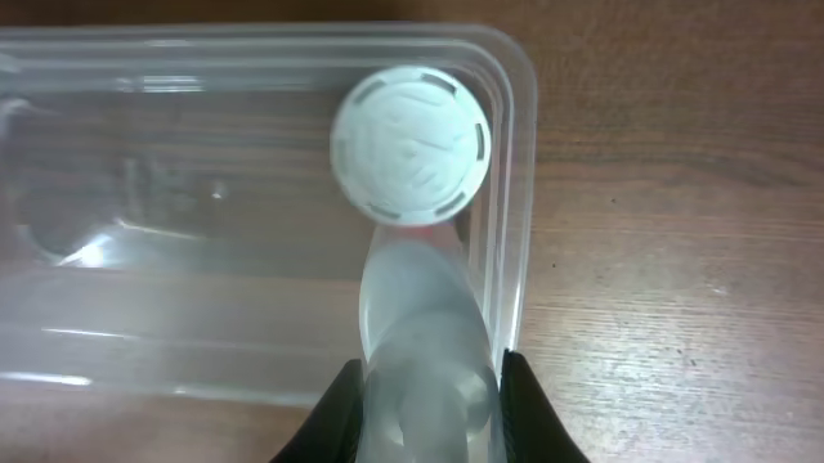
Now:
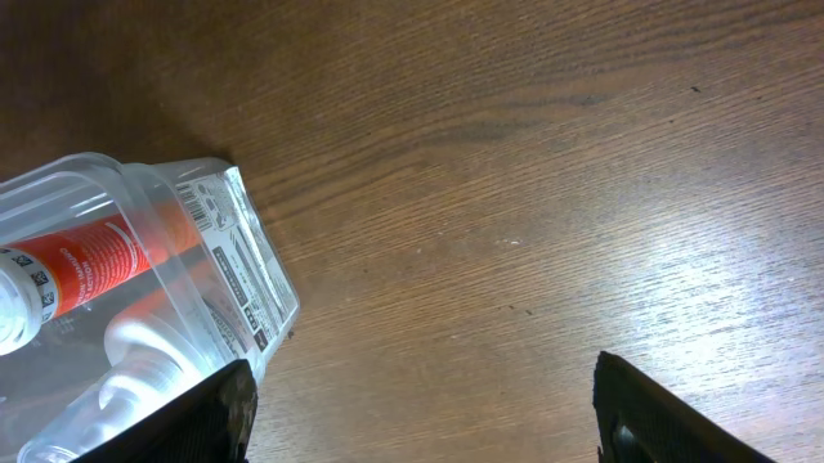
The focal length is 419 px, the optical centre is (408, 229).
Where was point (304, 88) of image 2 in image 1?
[594, 56]
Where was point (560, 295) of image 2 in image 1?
[730, 356]
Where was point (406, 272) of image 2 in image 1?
[595, 280]
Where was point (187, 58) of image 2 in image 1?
out of view
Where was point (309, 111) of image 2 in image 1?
[586, 82]
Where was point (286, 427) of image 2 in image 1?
hidden
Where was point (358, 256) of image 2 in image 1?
[555, 248]
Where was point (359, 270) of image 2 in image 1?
[548, 262]
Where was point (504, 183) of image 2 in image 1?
[739, 230]
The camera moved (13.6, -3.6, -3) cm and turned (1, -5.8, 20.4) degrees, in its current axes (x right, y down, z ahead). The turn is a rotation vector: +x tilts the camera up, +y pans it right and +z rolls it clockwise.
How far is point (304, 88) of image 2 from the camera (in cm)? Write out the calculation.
In image 1: (594, 56)
Lens distortion: small
Without the rotation = (594, 56) rotated by (-1, 5.8, -20.4) degrees = (569, -6)
Parallax in x = 569 - 304 = 265 px
Pixels from centre = 569 - 408 = 161 px
Depth = (focal length * move right - pixels from centre * move ahead) / parallax = (419 * 13.6 - 161 * (-3)) / 265 = (5698.4 - (-483)) / 265 = 6181.4 / 265 = 23.3 cm
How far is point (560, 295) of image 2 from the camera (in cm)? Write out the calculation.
In image 1: (730, 356)
Lens distortion: small
Without the rotation = (730, 356) rotated by (-1, 5.8, -20.4) degrees = (833, 236)
Parallax in x = 833 - 560 = 273 px
Pixels from centre = 833 - 408 = 425 px
Depth = (focal length * move right - pixels from centre * move ahead) / parallax = (419 * 13.6 - 425 * (-3)) / 273 = (5698.4 - (-1275)) / 273 = 6973.4 / 273 = 25.5 cm
